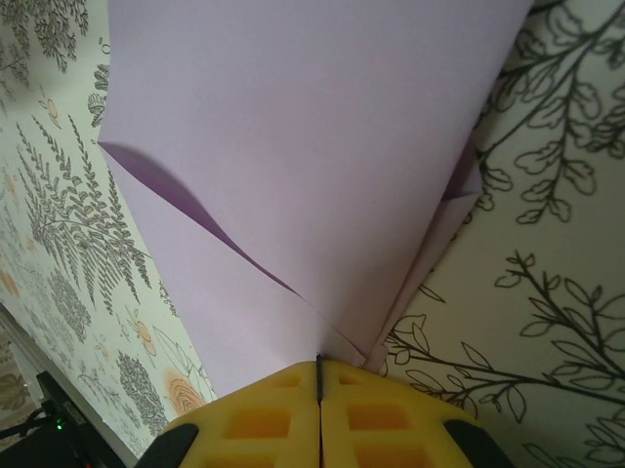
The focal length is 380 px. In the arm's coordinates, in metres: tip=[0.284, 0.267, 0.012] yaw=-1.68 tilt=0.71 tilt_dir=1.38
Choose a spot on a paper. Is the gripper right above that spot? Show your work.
Paper: at (311, 122)
Where the gripper would land: (325, 374)
Offset right in the image ≈ 0.001 m
Offset up in the image ≈ 0.062 m
Image right, in the arm's axes = (cos(yaw), sin(yaw)) = (cos(-1.68), sin(-1.68)) = (-0.109, -0.994)
Image up, in the arm's axes = (-sin(yaw), cos(yaw)) = (0.994, -0.109)
Move = offset right × image right + offset up × image up = 0.001 × (-0.109, -0.994) + 0.062 × (0.994, -0.109) = (0.062, -0.008) m
Goal = tip + move = (0.284, 0.267) + (0.062, -0.008) = (0.346, 0.259) m
Distance to move = √(0.062² + (-0.008)²) = 0.063 m
Lined up (within 0.02 m)? 0.063 ≥ 0.02, so no
